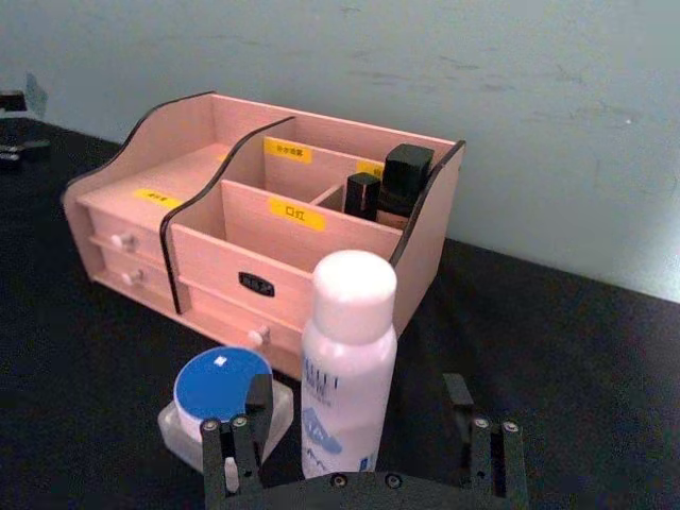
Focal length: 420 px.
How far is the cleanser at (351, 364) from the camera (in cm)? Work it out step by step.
Physical span ≈ 4.1 cm
Endpoints: (301, 363), (394, 365)
Apparent span = sqrt((394 - 301)^2 + (365 - 363)^2) = 93 px
Depth = focal length * physical span / apparent span = 420 * 4.1 / 93 = 18.5 cm
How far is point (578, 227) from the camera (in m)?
0.422
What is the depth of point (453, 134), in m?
0.438
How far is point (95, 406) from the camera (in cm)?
28.1
